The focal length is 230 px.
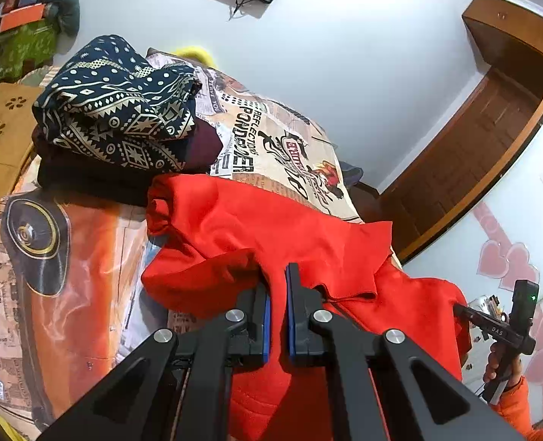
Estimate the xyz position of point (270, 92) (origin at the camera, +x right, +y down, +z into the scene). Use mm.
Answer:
(-14, -831, 1359)

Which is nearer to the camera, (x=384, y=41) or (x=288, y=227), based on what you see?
(x=288, y=227)

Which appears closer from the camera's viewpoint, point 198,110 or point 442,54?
point 198,110

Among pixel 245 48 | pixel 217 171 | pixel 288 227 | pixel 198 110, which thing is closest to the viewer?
pixel 288 227

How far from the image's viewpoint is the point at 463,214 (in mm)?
997

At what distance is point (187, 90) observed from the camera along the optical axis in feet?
0.777

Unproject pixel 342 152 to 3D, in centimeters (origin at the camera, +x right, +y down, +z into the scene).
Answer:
(60.5, -57.9, 187.3)

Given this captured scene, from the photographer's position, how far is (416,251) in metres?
1.231

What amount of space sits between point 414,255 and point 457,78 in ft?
5.597

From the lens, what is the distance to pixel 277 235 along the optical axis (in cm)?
33.3

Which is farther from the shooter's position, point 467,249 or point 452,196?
point 452,196

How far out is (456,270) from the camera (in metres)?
0.972

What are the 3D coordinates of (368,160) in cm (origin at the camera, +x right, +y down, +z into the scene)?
(90.2, -55.7, 198.7)

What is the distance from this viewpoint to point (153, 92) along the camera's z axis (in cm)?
23.9

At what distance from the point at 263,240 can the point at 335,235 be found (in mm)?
151

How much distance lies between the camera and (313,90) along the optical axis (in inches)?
54.57

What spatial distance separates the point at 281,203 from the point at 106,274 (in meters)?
0.277

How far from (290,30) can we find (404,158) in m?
1.669

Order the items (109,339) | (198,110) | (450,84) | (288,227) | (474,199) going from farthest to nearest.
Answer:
1. (450,84)
2. (474,199)
3. (198,110)
4. (288,227)
5. (109,339)

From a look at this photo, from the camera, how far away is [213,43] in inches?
40.08

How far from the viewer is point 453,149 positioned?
60.61 inches

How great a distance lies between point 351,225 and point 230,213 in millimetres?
255

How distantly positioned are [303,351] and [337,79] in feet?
5.483
